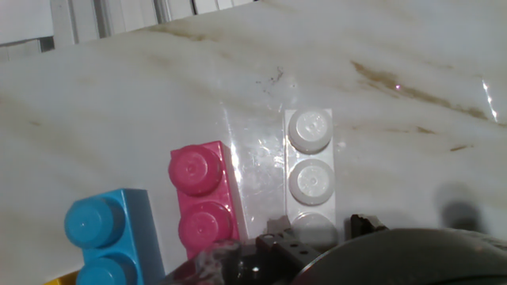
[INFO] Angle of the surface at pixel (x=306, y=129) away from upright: 86°
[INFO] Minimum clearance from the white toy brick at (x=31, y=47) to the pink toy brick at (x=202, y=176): 6 inches
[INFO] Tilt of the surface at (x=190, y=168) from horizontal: 3°
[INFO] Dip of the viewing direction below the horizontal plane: 81°
